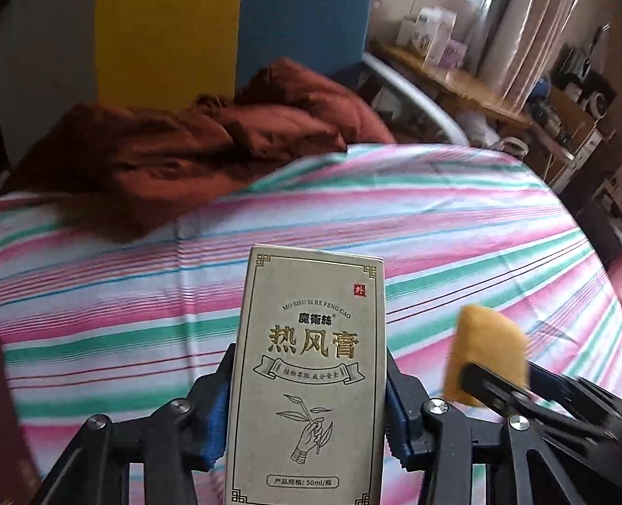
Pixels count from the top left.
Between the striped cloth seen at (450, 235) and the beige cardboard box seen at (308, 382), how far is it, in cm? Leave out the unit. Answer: 29
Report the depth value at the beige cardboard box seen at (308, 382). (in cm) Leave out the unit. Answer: 9
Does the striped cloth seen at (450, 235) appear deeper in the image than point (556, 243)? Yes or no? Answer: no
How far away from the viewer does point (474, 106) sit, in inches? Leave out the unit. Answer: 28
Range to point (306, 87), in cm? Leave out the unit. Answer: 48
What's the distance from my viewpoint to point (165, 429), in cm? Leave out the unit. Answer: 6
